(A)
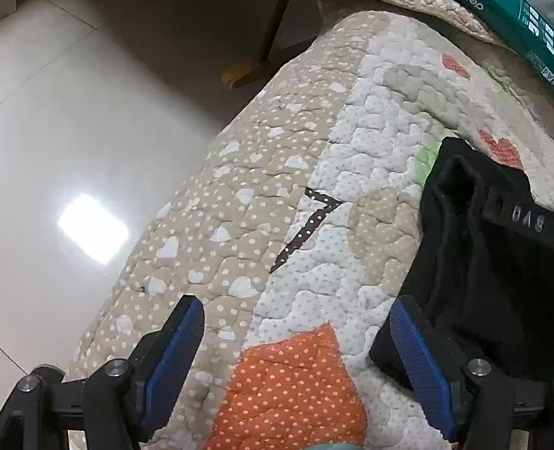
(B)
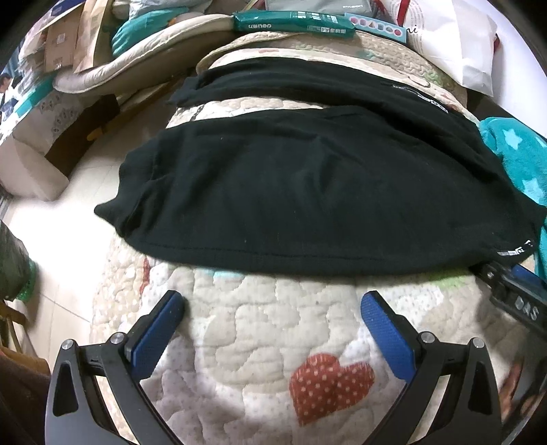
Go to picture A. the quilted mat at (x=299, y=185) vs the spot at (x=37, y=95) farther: The spot at (x=37, y=95)
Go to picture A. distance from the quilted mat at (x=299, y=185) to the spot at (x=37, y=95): 616 millimeters
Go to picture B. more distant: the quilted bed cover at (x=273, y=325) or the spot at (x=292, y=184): The spot at (x=292, y=184)
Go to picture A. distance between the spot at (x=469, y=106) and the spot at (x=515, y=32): 199 millimeters
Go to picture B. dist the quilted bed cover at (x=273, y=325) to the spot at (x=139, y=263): 96 millimeters
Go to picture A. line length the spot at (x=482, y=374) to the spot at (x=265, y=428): 121 millimeters
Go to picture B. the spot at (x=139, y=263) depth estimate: 121 millimeters
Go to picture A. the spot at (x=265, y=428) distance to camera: 148 millimeters
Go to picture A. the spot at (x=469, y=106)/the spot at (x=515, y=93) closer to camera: The spot at (x=469, y=106)
